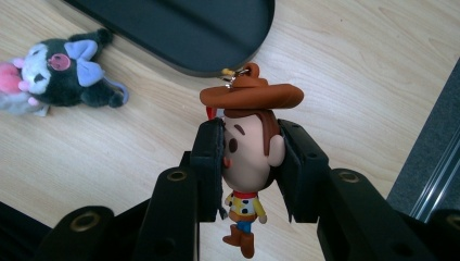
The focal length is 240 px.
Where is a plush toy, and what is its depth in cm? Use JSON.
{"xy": [64, 81], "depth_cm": 22.6}
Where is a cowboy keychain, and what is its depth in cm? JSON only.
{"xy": [247, 99], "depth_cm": 8.9}
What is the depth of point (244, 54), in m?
0.28
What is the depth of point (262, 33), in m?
0.28
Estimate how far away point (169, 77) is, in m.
0.28
